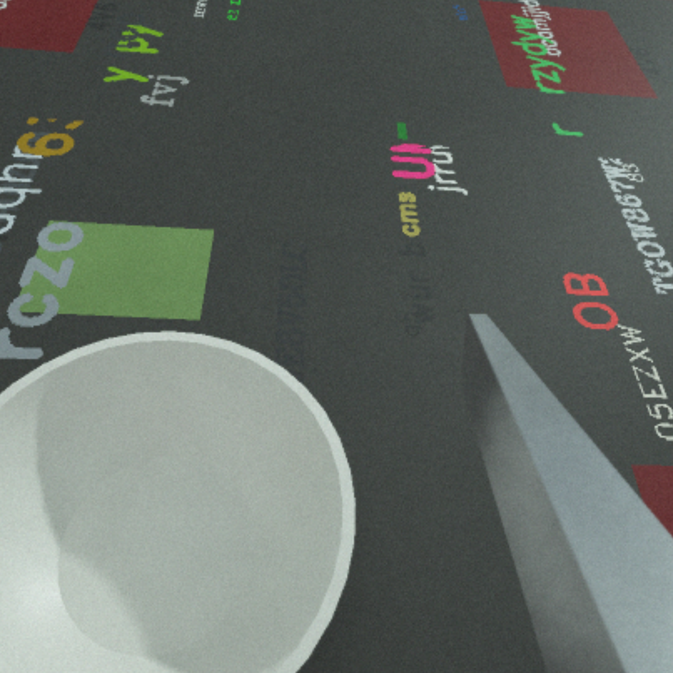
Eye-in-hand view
Q: Is it the spot at pixel (106, 162) or the bowl at pixel (129, 550) that's closer to the camera?
A: The bowl at pixel (129, 550)
Q: which of the spot at pixel (224, 630) and the spot at pixel (672, 306) does the camera see from farther away
A: The spot at pixel (672, 306)
Q: Please tell me the depth of the spot at pixel (419, 419) as seen from the camera. (in centimeters)
A: Around 20.6 centimetres
Q: Distance of the spot at pixel (224, 526) from the lens? (in centimeters)
A: Around 17.7 centimetres
Q: Please report the distance between the lens and the spot at pixel (334, 59). (in centimeters)
A: Around 32.9 centimetres
